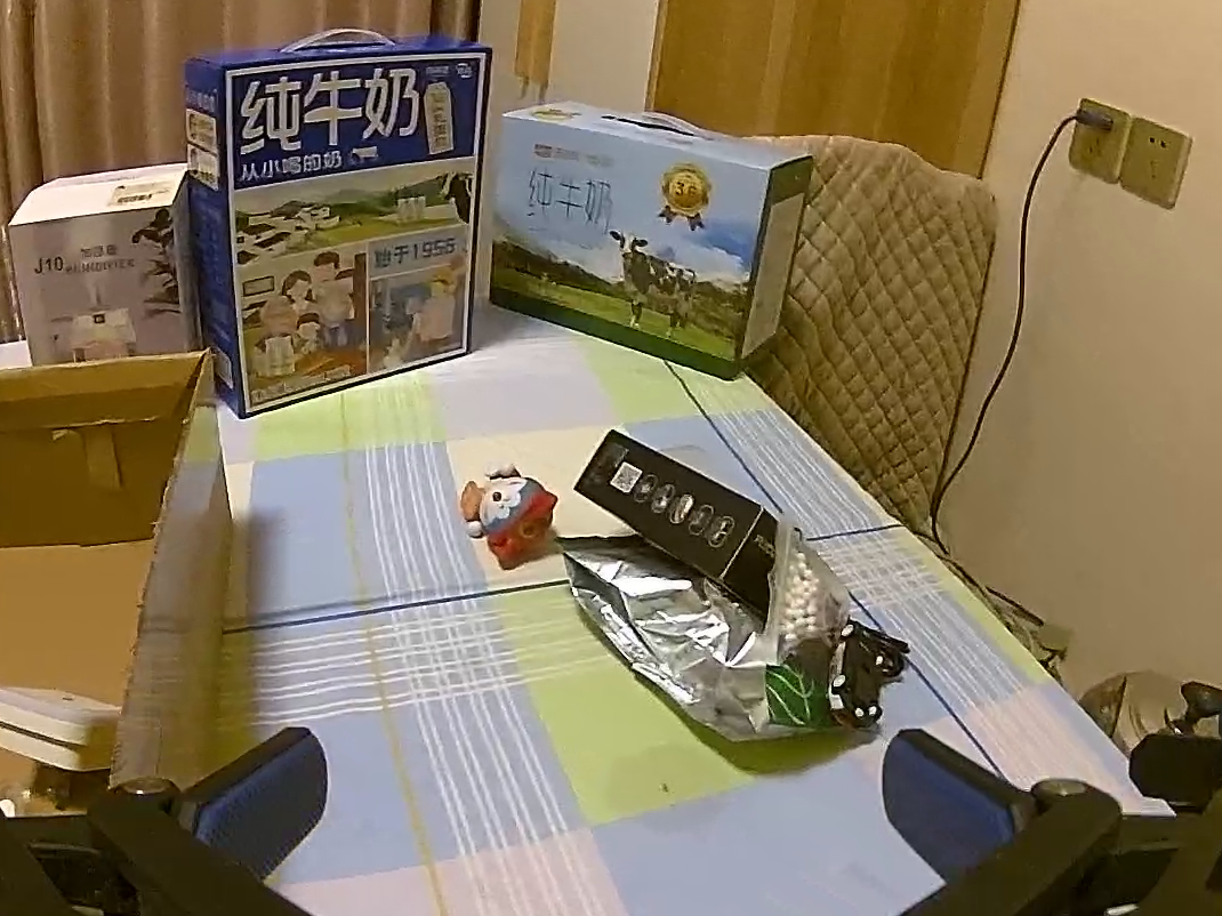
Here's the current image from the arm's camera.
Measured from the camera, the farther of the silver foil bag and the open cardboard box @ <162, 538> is the silver foil bag.
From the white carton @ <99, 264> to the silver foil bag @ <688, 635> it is 0.488m.
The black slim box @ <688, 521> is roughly 0.048m across.
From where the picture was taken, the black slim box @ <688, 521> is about 0.457m away.
